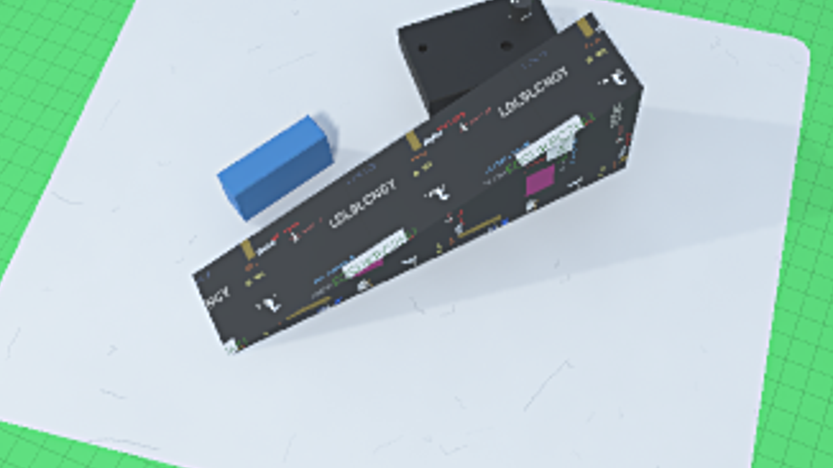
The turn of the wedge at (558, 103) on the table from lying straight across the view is 26°.
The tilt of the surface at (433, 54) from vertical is 88°.
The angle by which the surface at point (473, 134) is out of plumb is 71°.
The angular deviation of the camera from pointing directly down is 26°.
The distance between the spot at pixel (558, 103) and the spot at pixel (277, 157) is 12.9 centimetres.
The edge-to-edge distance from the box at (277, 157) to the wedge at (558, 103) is 1.3 centimetres.
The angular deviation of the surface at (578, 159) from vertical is 0°.
